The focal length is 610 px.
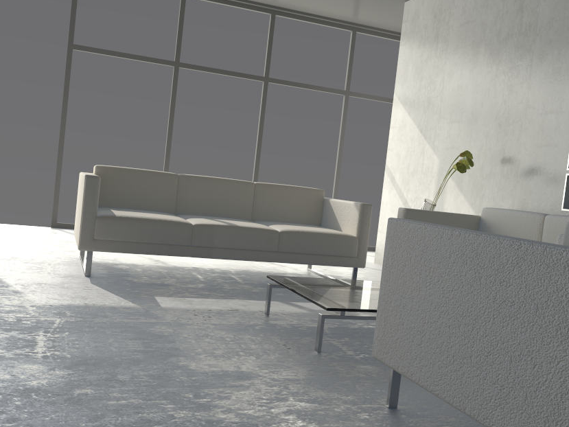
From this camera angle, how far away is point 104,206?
4088 millimetres

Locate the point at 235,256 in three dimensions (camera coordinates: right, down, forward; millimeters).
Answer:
(-307, 270, 3824)

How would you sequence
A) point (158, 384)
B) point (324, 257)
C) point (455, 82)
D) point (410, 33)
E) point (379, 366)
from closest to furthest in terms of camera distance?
point (158, 384), point (379, 366), point (324, 257), point (455, 82), point (410, 33)

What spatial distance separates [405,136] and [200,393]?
4.17m

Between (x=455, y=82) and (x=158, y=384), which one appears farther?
(x=455, y=82)

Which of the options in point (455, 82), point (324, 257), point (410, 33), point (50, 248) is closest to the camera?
point (324, 257)

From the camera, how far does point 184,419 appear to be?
1636 millimetres

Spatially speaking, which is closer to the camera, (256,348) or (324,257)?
(256,348)

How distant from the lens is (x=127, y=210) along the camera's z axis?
3.91 m

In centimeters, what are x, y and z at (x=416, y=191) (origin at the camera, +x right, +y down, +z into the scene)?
(115, -19, 535)

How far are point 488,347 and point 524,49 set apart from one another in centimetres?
341

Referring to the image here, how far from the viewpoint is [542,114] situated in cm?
406

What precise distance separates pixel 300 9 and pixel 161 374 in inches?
204

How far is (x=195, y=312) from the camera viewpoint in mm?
2937

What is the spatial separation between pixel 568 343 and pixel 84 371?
1.41 m

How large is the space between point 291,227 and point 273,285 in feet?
3.42

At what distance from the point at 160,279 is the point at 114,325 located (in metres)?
1.21

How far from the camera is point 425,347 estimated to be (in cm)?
165

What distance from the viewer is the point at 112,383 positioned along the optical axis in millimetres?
1844

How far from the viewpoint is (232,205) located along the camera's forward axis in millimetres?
4401

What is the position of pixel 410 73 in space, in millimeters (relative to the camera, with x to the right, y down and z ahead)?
(1155, -1279, 5604)

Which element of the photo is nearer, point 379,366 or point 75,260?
point 379,366

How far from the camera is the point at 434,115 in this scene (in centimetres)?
520
